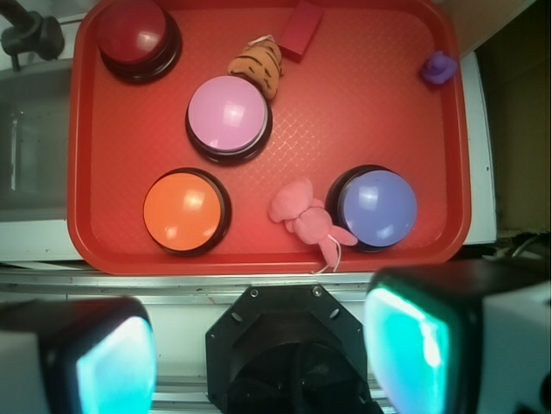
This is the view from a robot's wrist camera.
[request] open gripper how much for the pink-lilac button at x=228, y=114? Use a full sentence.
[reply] To fit around the pink-lilac button at x=228, y=114, the fingers should spread 7.5 cm.
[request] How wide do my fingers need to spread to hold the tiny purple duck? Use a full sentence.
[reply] The tiny purple duck is approximately 3.3 cm in width.
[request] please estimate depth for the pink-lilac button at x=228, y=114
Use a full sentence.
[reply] The pink-lilac button at x=228, y=114 has a depth from the camera of 26.2 cm.
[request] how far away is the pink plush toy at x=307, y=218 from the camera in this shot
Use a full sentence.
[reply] Relative to the camera, the pink plush toy at x=307, y=218 sits at a depth of 26.8 cm.
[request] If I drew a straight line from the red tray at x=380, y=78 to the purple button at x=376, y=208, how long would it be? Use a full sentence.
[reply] Measured point to point, the red tray and the purple button at x=376, y=208 are 15.0 cm apart.
